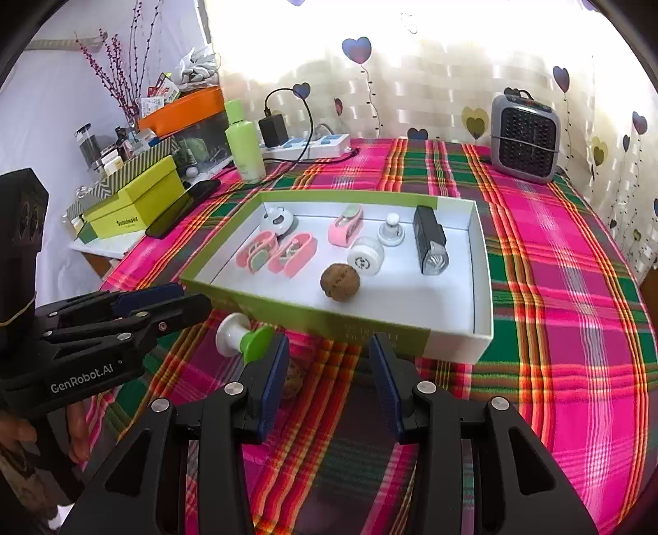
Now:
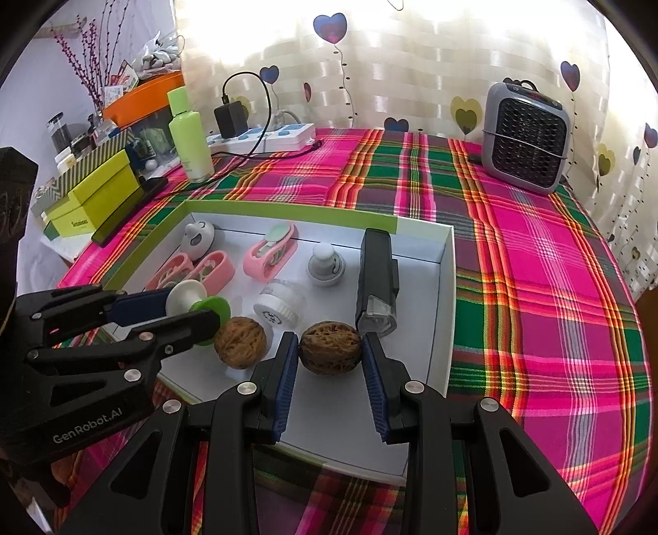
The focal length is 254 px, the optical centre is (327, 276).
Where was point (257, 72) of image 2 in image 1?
[292, 88]
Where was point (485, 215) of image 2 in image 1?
[497, 200]
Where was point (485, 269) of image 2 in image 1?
[501, 234]
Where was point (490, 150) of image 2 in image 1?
[497, 150]
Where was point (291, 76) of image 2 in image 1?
[322, 92]
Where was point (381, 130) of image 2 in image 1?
[405, 139]
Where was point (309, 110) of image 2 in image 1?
[341, 123]
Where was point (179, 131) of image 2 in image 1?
[236, 137]
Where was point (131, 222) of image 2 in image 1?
[190, 217]
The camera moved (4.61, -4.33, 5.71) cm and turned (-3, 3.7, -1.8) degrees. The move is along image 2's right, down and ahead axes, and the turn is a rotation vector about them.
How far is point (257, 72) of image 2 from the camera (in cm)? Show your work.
Same point in image 1: (292, 88)
Lens distortion: too large to triangulate
Depth ~ 39.9 cm
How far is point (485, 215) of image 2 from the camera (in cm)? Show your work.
Same point in image 1: (497, 200)
Lens distortion: too large to triangulate
Depth ~ 20.6 cm
